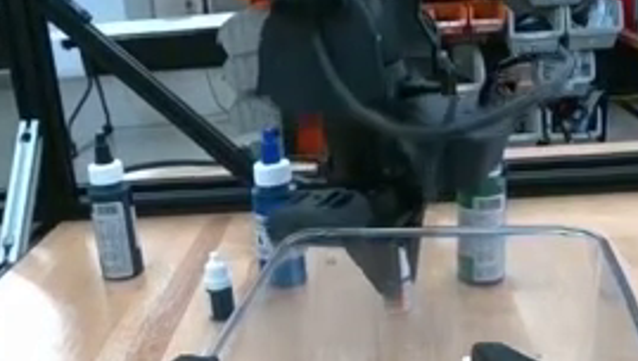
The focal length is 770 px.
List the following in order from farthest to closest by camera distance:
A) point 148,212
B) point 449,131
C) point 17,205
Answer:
1. point 148,212
2. point 17,205
3. point 449,131

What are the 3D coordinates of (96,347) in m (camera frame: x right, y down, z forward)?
(-0.152, 0.113, 0.507)

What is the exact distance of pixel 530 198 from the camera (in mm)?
756

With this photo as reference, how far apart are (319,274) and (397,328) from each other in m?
0.052

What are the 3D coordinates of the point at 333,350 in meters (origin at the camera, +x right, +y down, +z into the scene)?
(0.007, 0.092, 0.413)

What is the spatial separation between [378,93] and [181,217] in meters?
0.426

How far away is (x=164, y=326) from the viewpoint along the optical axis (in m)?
0.533

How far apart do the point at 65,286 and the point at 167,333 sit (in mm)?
142

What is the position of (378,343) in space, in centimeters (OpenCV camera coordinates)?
(3.1, 8.8, 41.1)

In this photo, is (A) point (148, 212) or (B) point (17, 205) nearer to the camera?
(B) point (17, 205)

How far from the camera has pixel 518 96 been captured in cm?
47.0

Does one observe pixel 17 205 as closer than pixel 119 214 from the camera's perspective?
No

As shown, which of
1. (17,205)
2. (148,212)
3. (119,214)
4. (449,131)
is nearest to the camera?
(449,131)

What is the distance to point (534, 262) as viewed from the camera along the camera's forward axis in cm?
38.1

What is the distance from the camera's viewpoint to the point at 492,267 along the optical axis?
0.386 meters

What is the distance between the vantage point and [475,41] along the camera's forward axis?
2.311 meters

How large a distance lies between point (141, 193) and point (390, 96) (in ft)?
1.491

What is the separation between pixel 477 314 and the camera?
39.9 cm

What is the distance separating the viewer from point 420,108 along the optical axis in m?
0.440

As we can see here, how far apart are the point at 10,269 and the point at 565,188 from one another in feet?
1.727

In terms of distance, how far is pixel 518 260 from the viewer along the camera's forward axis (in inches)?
15.09

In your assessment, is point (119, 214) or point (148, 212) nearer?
point (119, 214)
